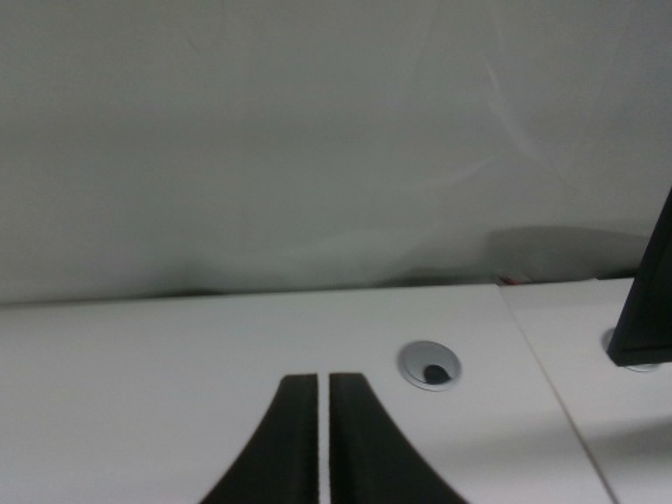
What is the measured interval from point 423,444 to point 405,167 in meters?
0.248

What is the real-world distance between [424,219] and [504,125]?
117mm

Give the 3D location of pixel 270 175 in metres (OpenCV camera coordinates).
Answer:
(-0.058, -0.067, 0.556)

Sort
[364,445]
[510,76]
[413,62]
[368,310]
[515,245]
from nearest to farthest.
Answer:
[364,445] < [413,62] < [510,76] < [368,310] < [515,245]

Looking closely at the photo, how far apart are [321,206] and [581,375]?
0.276 meters

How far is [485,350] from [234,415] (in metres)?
0.236

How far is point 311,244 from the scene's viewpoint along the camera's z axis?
0.624 meters

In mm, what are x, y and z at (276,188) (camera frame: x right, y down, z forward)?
(-53, -57, 566)

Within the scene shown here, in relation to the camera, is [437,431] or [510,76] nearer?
[437,431]

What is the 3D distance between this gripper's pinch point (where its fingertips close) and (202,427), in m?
0.385

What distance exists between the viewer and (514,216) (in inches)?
26.88

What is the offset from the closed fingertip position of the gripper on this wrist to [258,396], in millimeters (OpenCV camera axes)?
(-62, 84, 387)

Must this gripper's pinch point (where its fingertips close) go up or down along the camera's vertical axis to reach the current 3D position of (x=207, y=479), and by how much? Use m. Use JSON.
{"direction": "down", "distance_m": 0.129}

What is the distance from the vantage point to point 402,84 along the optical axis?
53.4 cm

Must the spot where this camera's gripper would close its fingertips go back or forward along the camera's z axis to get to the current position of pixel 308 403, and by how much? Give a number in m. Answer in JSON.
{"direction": "back", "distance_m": 0.018}

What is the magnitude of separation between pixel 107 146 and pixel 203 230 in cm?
11.9

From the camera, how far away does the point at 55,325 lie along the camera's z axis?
54.2 centimetres

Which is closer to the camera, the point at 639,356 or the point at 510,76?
the point at 639,356

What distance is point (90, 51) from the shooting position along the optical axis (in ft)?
1.447

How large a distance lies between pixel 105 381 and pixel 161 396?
4.8cm

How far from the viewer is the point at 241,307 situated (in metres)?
0.583

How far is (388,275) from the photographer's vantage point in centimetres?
68.6

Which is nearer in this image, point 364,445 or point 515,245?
point 364,445

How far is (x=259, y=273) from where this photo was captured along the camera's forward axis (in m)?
0.630

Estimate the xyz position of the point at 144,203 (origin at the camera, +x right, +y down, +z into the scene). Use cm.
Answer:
(-16.5, -4.2, 53.9)

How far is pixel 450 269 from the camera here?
708 millimetres

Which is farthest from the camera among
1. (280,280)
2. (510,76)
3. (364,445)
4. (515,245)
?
(515,245)
